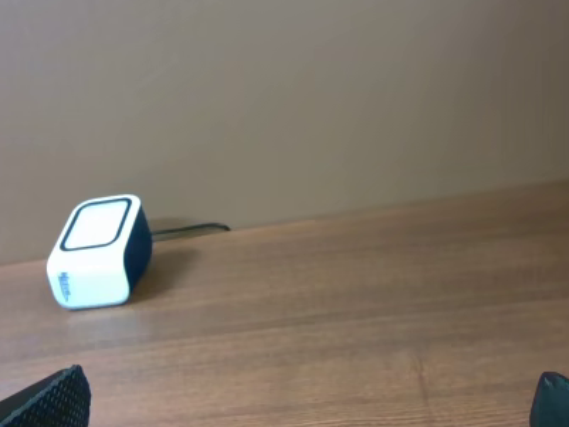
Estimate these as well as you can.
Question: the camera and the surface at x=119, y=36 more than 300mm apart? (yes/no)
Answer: Yes.

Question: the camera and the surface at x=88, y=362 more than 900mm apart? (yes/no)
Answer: No.

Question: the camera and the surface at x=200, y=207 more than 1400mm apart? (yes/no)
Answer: No.

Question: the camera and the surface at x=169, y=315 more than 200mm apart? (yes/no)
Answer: Yes.

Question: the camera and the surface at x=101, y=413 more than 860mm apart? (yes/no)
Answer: No.

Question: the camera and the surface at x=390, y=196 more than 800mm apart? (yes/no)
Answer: No.

